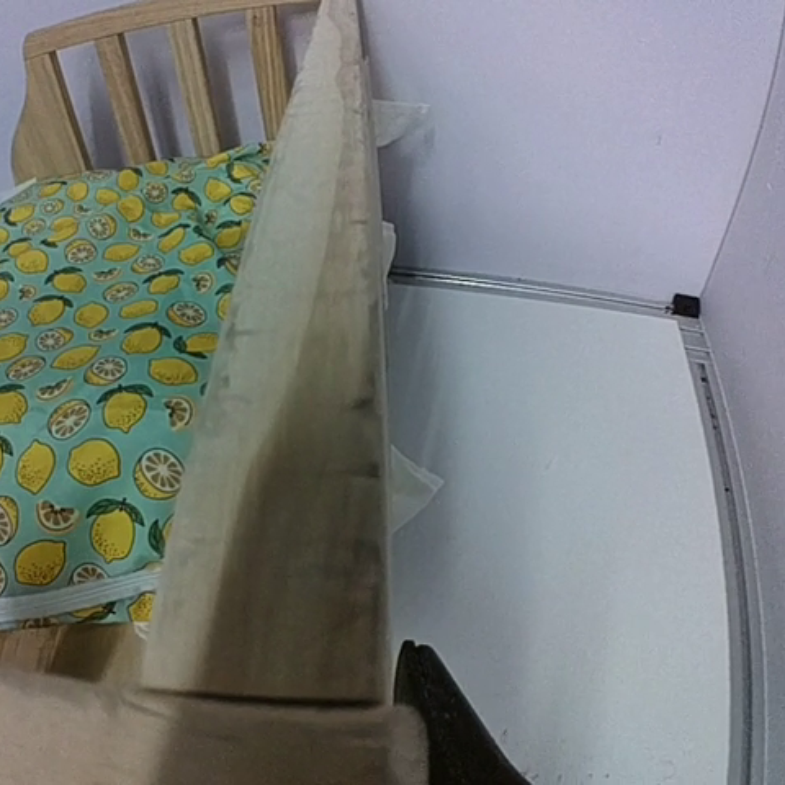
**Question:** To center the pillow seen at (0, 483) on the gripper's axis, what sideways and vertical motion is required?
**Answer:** Shift 13.3 centimeters left and 4.0 centimeters down.

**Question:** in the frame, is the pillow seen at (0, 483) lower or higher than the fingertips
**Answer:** The pillow seen at (0, 483) is higher in the frame.

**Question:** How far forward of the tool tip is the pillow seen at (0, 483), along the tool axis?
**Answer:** 11.3 centimeters or so.

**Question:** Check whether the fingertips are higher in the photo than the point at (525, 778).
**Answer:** Yes.

